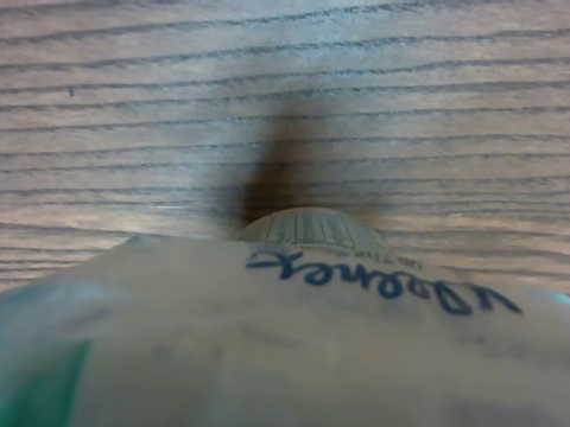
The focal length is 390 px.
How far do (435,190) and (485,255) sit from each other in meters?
0.038

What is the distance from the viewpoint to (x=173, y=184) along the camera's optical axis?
0.501ft

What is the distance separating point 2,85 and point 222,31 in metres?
0.082

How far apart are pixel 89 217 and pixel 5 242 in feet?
0.118

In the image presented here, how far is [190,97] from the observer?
0.474 feet

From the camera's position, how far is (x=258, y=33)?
139 millimetres

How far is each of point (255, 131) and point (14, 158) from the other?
0.301 feet

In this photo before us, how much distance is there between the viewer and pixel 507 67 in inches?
5.56

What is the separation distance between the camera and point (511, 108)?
0.145 metres

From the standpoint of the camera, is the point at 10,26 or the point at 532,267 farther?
the point at 532,267

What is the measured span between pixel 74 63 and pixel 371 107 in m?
0.109

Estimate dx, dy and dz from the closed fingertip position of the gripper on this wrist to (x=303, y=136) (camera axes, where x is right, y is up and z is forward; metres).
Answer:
(0.003, 0.063, 0.053)

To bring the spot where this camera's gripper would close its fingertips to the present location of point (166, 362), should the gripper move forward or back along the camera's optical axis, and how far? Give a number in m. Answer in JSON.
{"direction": "back", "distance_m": 0.038}

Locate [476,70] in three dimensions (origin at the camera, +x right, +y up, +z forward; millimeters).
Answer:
(73, 54, 142)

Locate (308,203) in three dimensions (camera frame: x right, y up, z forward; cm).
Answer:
(0.9, 0.4, 15.5)

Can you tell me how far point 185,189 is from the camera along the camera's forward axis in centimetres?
15.3

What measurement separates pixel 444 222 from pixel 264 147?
0.080 meters

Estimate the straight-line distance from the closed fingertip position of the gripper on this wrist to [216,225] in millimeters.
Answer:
75

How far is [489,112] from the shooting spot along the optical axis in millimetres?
145

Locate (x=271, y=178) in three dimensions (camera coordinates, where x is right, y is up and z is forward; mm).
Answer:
(-5, 14, 152)

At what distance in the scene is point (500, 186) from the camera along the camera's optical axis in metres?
0.153

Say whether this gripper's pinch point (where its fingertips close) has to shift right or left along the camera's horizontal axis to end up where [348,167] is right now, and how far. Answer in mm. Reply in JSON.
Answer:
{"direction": "right", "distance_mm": 21}

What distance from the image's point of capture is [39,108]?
0.145 meters

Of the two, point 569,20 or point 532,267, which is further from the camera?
point 532,267
